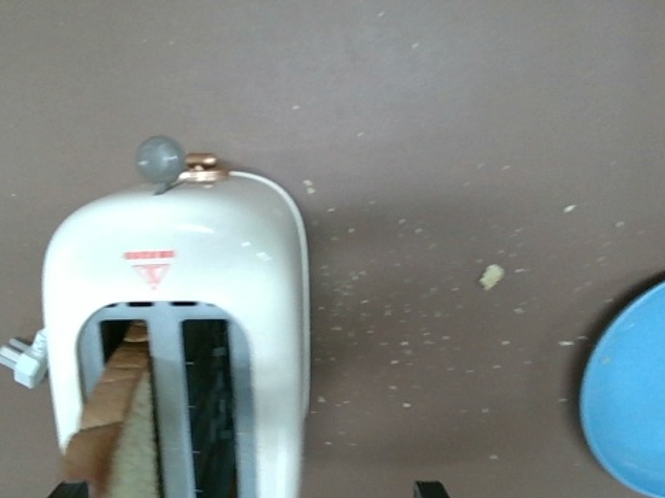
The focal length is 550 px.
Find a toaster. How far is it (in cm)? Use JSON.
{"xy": [190, 254], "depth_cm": 26.1}
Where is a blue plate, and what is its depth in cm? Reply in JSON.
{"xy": [660, 379], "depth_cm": 43.1}
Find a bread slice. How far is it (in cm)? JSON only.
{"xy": [111, 453], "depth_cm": 22.9}
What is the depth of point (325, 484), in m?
0.473
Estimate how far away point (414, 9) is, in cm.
37.7
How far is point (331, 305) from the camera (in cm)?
43.2
